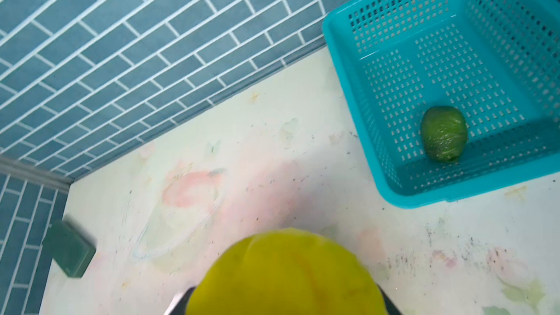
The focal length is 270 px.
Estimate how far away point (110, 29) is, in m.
0.514
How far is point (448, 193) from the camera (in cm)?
28.5
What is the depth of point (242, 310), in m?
0.071
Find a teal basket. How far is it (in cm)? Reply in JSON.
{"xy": [457, 34], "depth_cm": 47.4}
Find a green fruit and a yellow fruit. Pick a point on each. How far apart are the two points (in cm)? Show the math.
Green fruit: at (444, 124), depth ≈ 36.4 cm
Yellow fruit: at (287, 304), depth ≈ 7.1 cm
Offset across the image ≈ 23.0 cm
Depth offset = 36.4 - 7.1 = 29.3 cm
Straight-line distance = sqrt(offset across the image^2 + depth offset^2) = sqrt(23.0^2 + 29.3^2) = 37.2 cm
